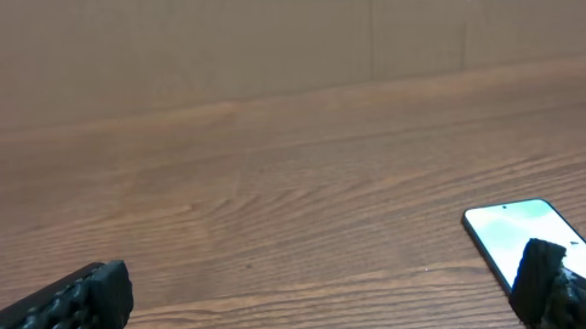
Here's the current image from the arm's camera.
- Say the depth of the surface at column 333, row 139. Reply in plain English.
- The distance between the lens and the surface at column 333, row 139 is 47.8 cm.
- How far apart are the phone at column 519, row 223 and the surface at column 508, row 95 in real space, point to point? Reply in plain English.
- From the phone at column 519, row 223 to the surface at column 508, row 95 it is 27.4 cm.
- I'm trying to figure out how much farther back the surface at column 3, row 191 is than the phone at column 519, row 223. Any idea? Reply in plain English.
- The distance from the camera to the surface at column 3, row 191 minus the distance to the phone at column 519, row 223 comes out to 15.7 cm.
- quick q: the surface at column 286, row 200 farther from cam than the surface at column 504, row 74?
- No.
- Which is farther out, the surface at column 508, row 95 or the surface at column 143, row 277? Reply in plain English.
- Between the surface at column 508, row 95 and the surface at column 143, row 277, the one lying at greater depth is the surface at column 508, row 95.
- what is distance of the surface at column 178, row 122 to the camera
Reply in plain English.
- Measured from the camera, the surface at column 178, row 122 is 57.1 cm away.
